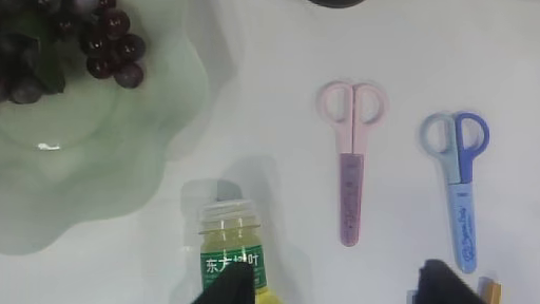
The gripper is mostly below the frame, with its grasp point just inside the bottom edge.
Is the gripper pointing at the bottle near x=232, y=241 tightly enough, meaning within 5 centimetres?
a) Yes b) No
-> b
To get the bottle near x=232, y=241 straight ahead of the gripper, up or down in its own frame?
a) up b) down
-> b
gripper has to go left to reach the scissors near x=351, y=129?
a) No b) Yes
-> a
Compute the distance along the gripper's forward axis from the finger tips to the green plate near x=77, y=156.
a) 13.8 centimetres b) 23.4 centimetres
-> b
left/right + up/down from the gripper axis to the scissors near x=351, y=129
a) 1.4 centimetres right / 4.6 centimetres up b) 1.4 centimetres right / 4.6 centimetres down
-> b
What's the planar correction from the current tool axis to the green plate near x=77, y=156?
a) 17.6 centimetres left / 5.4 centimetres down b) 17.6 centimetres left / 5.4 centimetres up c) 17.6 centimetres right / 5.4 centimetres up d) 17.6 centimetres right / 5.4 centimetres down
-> a
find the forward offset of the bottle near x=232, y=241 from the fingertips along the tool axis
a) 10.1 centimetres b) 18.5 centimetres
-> b
